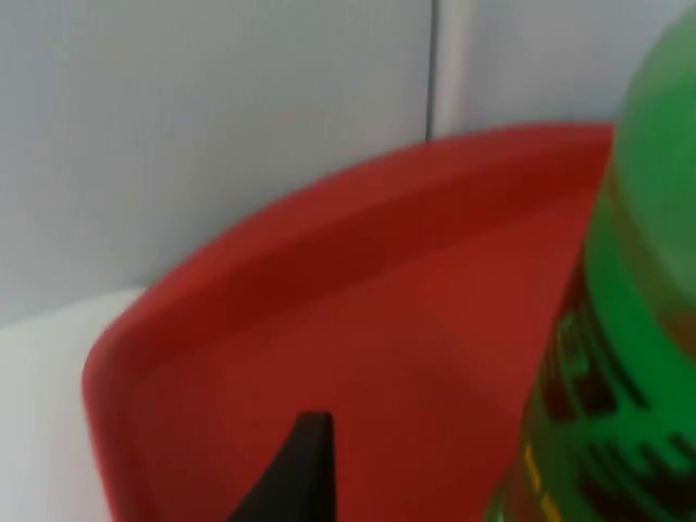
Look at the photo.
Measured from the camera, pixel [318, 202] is 24.2 centimetres away.
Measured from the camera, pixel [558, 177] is 27.3 centimetres away.
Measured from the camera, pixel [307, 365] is 23.3 centimetres away.
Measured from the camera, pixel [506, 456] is 21.1 centimetres away.
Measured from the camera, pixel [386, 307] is 24.7 centimetres away.
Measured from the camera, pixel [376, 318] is 24.4 centimetres away.
